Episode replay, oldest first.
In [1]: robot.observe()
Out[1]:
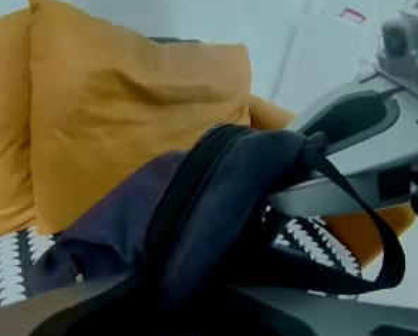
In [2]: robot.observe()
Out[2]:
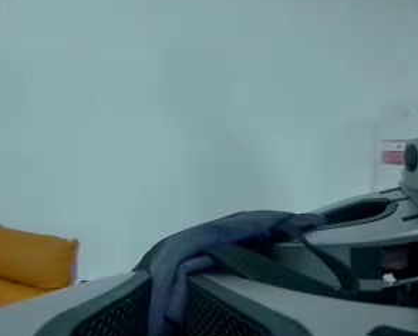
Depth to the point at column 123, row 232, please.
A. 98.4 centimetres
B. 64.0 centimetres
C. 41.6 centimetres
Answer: B. 64.0 centimetres
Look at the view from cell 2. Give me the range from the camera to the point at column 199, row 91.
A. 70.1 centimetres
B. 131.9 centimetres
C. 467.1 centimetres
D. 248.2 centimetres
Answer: A. 70.1 centimetres
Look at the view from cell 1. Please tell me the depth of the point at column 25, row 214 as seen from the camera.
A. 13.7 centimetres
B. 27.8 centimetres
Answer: B. 27.8 centimetres
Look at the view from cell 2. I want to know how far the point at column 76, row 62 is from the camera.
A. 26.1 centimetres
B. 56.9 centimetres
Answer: B. 56.9 centimetres
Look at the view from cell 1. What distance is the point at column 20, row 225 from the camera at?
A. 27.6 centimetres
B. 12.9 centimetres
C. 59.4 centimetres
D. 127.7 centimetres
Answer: A. 27.6 centimetres
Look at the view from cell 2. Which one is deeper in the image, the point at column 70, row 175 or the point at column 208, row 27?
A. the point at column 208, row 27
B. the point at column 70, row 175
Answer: A. the point at column 208, row 27
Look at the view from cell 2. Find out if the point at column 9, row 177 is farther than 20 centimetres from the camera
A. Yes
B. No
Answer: A. Yes
